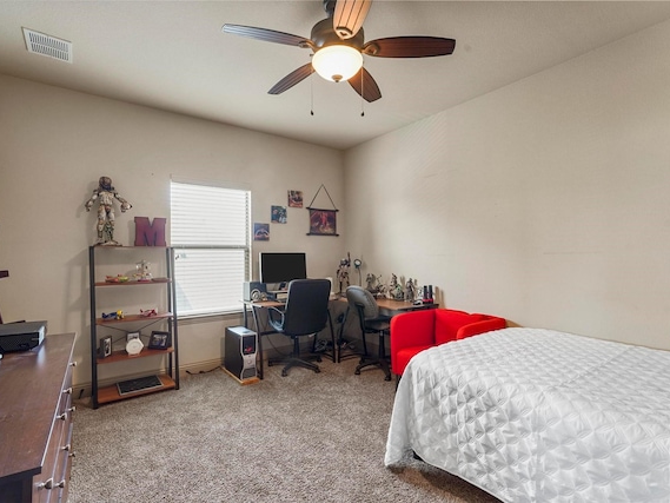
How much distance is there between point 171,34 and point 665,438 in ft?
10.5

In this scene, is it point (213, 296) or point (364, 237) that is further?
point (364, 237)

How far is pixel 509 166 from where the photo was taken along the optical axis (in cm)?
311

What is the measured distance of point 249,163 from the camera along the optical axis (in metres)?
4.06

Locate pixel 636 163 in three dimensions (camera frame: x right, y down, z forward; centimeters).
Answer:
(201, -59, 241)

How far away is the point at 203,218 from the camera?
149 inches

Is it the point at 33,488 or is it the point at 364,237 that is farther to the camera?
the point at 364,237

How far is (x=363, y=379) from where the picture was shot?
3.45m

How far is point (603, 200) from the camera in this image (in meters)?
2.56

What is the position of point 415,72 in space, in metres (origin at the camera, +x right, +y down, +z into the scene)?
(0.63, -1.43, 2.82)

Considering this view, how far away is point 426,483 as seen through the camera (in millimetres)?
1926

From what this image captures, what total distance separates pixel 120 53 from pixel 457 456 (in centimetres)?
333

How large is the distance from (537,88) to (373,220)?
2.18 m

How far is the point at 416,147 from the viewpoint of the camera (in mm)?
3903

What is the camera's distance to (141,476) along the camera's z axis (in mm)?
1970

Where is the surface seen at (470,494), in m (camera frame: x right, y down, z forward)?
(0.70, 1.26, 1.85)

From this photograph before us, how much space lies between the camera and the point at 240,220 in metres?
4.06

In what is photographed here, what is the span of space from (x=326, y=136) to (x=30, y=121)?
2.86m

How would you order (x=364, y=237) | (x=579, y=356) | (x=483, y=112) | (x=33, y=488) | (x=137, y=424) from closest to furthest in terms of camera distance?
(x=33, y=488)
(x=579, y=356)
(x=137, y=424)
(x=483, y=112)
(x=364, y=237)

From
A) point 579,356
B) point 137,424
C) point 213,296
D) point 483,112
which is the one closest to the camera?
point 579,356

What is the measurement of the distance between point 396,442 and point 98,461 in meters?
1.80

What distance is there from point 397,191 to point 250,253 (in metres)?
1.87

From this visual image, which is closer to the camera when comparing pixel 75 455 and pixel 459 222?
pixel 75 455
